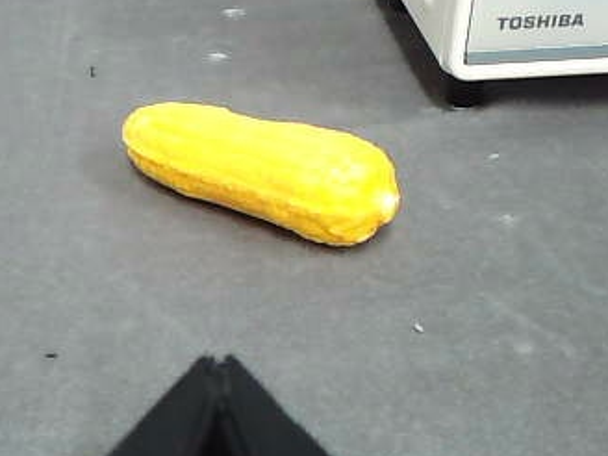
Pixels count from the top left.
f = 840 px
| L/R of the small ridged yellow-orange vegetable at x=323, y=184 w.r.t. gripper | Right |
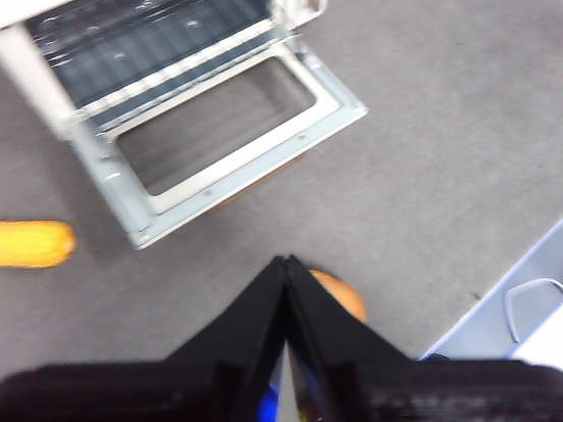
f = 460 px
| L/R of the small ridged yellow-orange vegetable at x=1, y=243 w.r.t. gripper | Left |
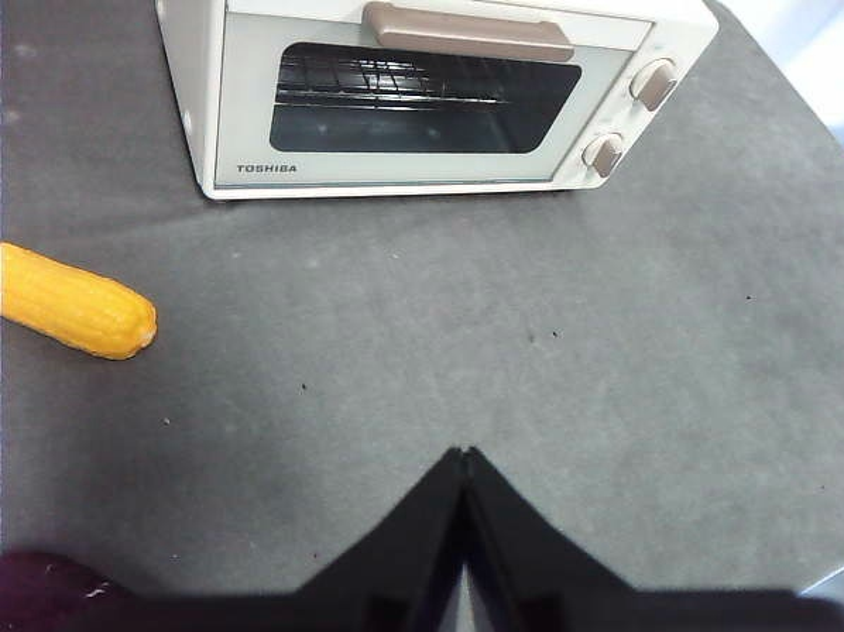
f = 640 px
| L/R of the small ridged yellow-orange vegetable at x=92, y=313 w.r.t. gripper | Left |
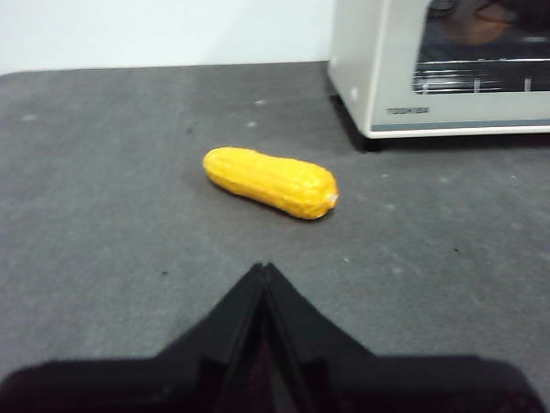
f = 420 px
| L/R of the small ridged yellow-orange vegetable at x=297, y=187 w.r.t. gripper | Right |
